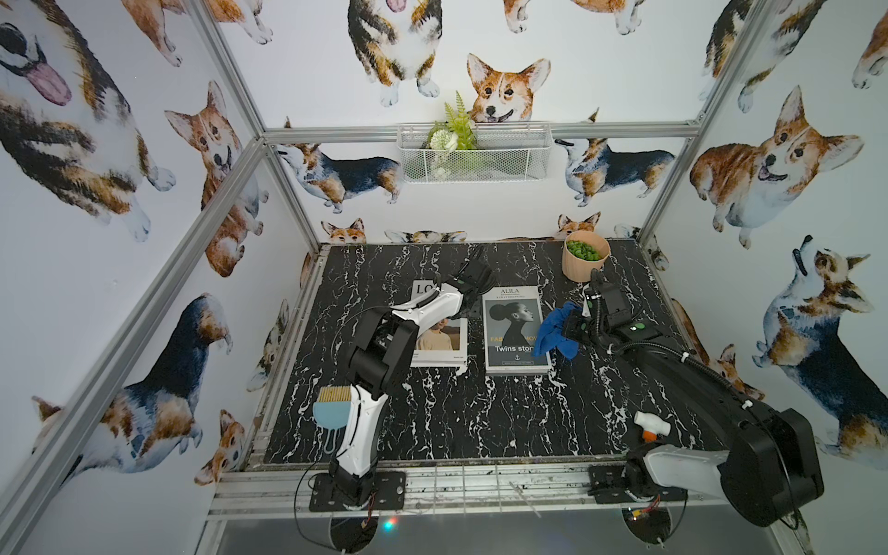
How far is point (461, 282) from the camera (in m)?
0.760
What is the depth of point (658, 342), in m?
0.572
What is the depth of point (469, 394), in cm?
89.4
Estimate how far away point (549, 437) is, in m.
0.827
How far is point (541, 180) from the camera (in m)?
0.940
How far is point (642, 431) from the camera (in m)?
0.821
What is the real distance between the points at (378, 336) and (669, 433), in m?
0.706
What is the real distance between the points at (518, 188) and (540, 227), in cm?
19.8
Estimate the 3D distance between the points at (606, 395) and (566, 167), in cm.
66.9
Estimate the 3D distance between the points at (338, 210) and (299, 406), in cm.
62.1
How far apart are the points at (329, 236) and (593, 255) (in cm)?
90.9
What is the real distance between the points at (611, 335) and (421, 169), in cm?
60.2
